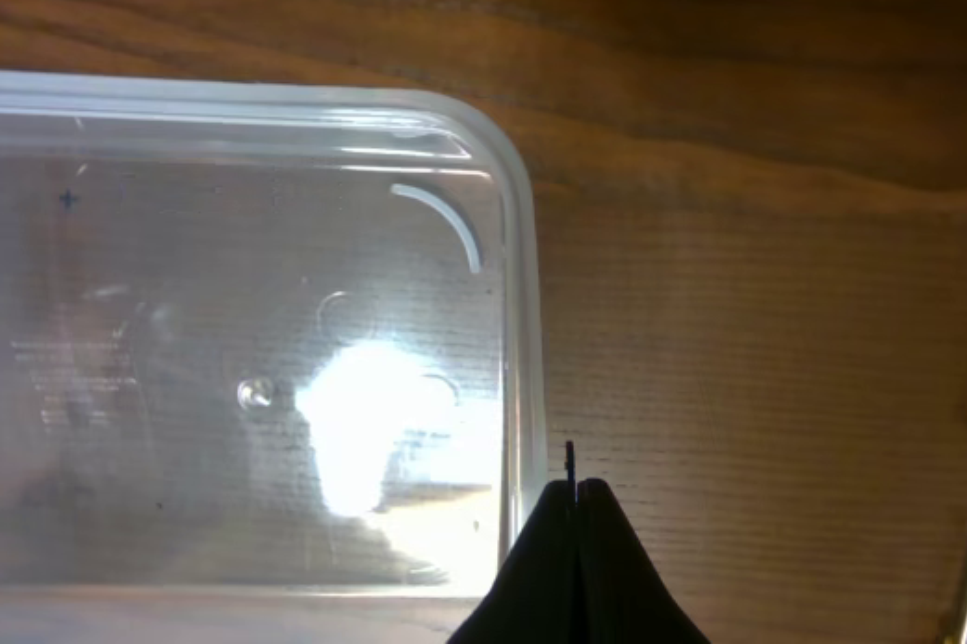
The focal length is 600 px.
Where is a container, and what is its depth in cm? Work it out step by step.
Location: (268, 438)
Edges: (265, 86), (265, 594)
Size in pixels = 594 - 86 = 508 px
Real size ≈ 18.4 cm
Distance from the camera = focal length * real size / size in pixels = 600 * 18.4 / 508 = 21.7 cm
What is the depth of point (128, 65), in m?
0.185
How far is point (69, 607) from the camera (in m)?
0.226
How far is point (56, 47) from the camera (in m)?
0.183
